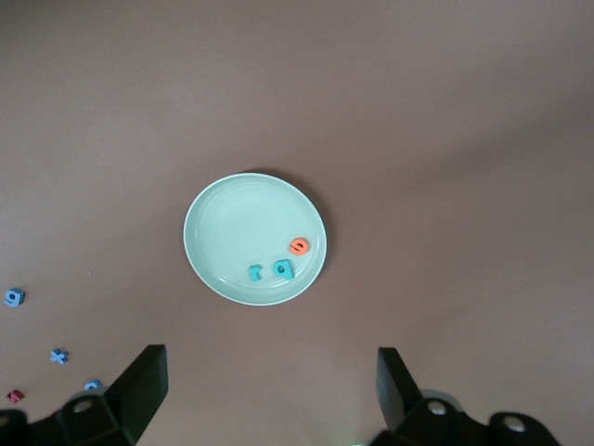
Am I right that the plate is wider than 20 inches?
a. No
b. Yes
a.

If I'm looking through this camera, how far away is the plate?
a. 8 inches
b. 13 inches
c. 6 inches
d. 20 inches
d.

